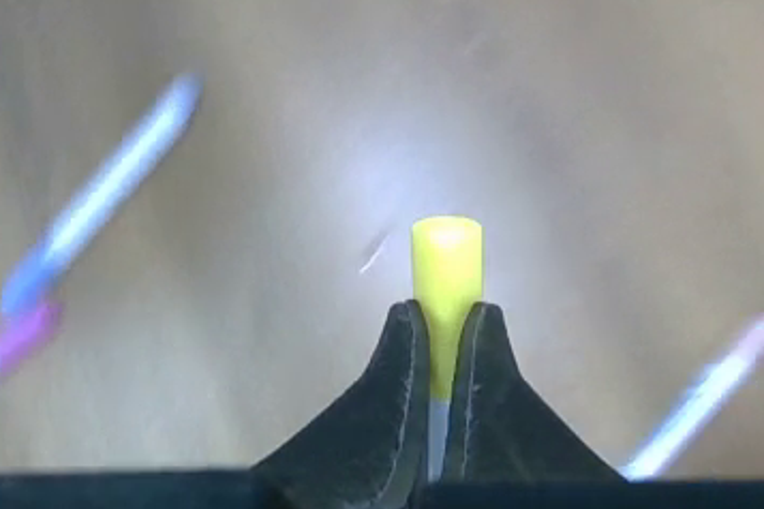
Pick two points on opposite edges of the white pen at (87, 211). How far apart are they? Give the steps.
True size ≈ 14.3 cm
Edge pixels: (1, 313), (200, 81)
Size in the image = √((200 − 1)² + (313 − 81)²) = 306 px
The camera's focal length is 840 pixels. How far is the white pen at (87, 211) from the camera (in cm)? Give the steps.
Depth = focal length × true size / size in the image = 840 × 14.3 / 306 = 39.3 cm
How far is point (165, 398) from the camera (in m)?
0.37
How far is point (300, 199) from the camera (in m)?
0.41
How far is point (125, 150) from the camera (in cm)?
40.9
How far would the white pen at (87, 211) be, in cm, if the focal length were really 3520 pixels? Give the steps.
Depth = focal length × true size / size in the image = 3520 × 14.3 / 306 = 164.5 cm
